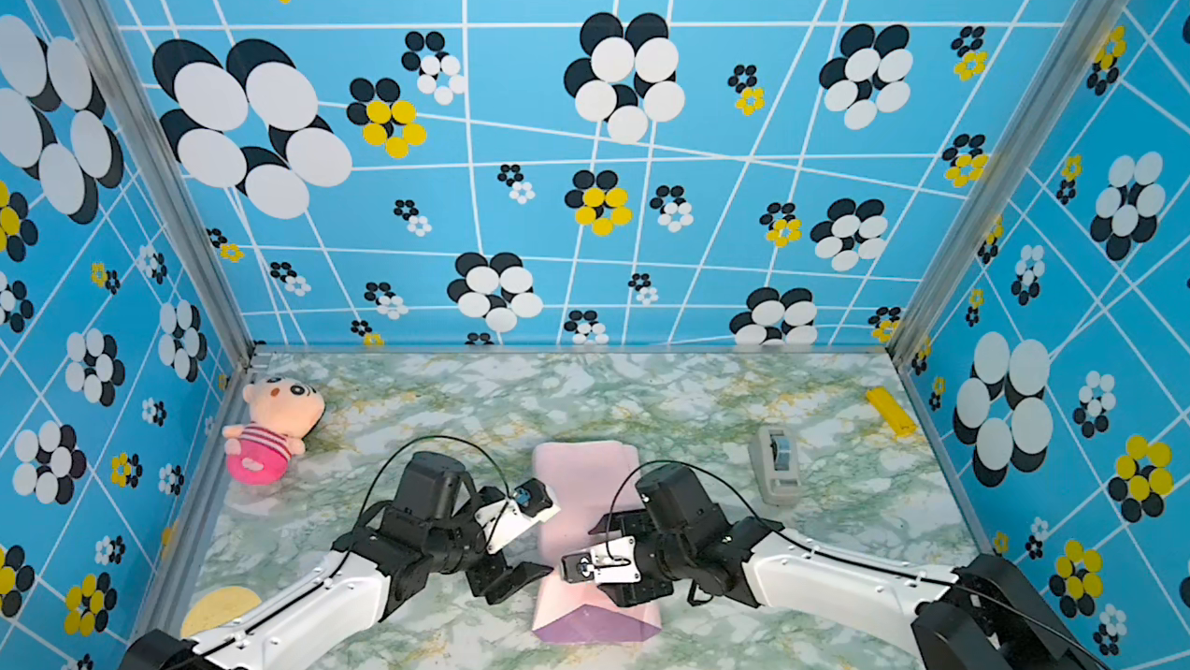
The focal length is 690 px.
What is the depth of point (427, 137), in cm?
97.2
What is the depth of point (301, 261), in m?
1.133
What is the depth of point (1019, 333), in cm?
98.0
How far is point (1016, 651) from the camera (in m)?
0.494
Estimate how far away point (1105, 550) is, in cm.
82.9
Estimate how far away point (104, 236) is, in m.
0.884
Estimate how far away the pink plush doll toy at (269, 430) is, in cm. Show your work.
Opposite edges: (243, 483), (295, 378)
Real span ~ 17.5 cm
Span in the image = sqrt((295 - 243)**2 + (483 - 378)**2) = 117 px
Distance = focal length * real span / span in the image = 690 * 17.5 / 117 = 103.2 cm
